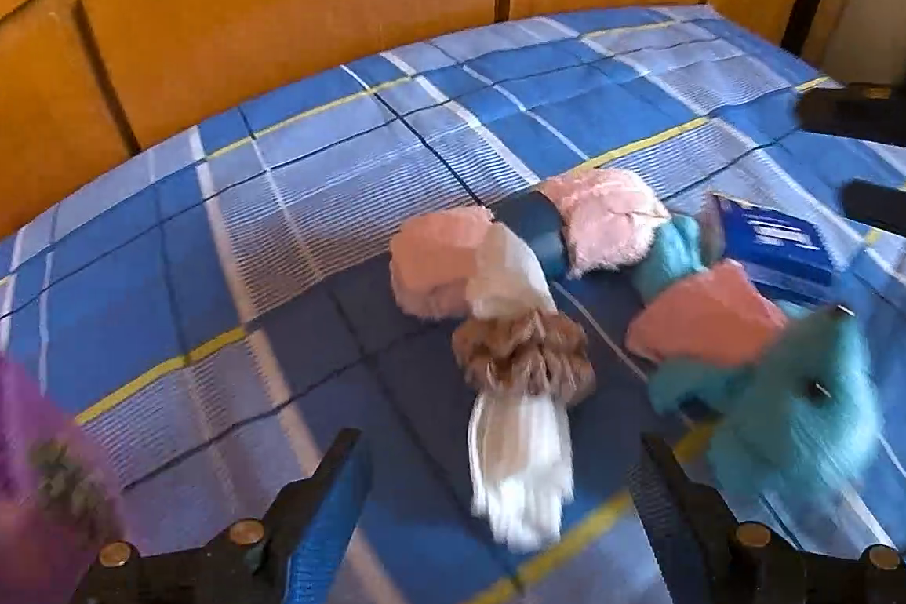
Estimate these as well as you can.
Question: If a gripper meant to grasp the leftmost of the brown scrunchie or the teal plush bunny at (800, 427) in the image slipped onto the other one, which did it end up grasping?
[1] the brown scrunchie
[2] the teal plush bunny
Answer: 2

Question: Does the teal plush bunny sit sideways between the brown scrunchie and the image's right edge?
[1] no
[2] yes
Answer: 2

